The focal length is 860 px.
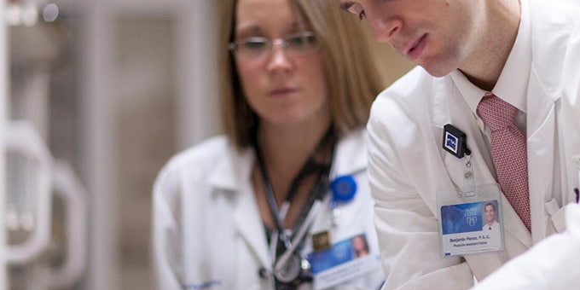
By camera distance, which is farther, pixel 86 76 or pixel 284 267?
pixel 86 76

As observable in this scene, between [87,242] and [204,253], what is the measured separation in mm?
2000

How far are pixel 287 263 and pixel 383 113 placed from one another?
1.73ft

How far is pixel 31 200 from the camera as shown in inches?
83.4

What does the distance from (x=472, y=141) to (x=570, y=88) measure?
0.18 m

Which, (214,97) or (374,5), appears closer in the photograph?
(374,5)

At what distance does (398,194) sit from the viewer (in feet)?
4.48

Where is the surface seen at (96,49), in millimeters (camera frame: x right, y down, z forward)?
(-844, -420, 3808)

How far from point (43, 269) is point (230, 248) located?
2.94 ft

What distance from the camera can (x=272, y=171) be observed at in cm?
200

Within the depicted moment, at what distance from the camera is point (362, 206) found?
5.96 ft

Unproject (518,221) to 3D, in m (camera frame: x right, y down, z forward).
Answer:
(0.33, 0.11, 1.24)

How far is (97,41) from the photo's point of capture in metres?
3.80

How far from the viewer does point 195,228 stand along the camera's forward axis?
1.96 metres

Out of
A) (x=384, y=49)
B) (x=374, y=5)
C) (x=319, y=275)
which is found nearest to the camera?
(x=374, y=5)

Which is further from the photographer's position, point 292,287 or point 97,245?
point 97,245

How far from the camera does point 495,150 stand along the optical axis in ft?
4.10

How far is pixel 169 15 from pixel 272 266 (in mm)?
2664

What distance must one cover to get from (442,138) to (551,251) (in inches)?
15.7

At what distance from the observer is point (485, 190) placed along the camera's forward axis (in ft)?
4.14

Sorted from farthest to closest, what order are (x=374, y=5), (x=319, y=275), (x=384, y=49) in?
(x=384, y=49)
(x=319, y=275)
(x=374, y=5)

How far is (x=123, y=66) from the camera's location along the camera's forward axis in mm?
4357

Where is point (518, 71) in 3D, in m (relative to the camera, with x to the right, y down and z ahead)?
(0.32, -0.10, 1.21)
